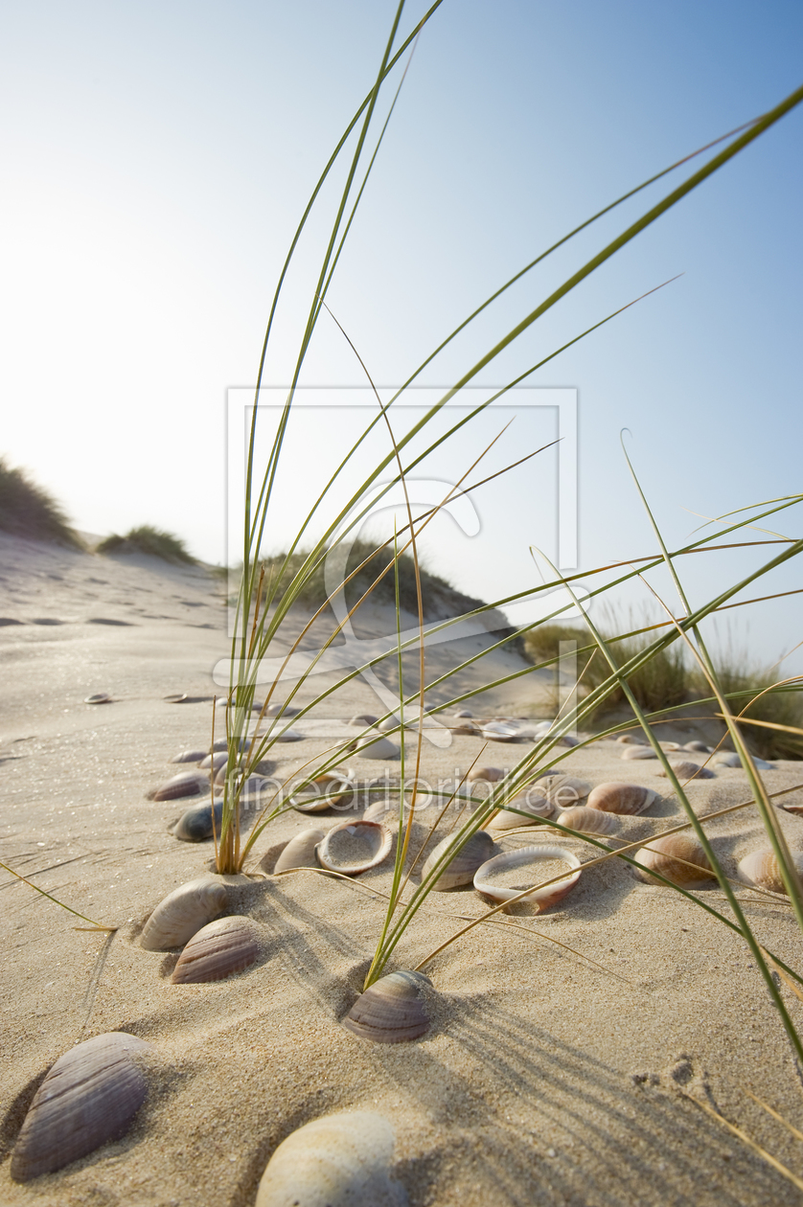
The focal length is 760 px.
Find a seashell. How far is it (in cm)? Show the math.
Position in the image: (81, 1104)
Edges: (14, 1180), (139, 1039)
Span in pixels = sqrt((139 - 14)^2 + (1180 - 1039)^2) = 188 px
True span: about 5.2 cm
Distance = focal length * true span / span in pixels = 760 * 5.2 / 188 = 21.0 cm
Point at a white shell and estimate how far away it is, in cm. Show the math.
Position in the image: (523, 861)
Edges: (474, 878), (579, 871)
Span in pixels = sqrt((579 - 474)^2 + (878 - 871)^2) = 105 px
True span: about 4.6 cm
Distance = focal length * true span / span in pixels = 760 * 4.6 / 105 = 33.3 cm
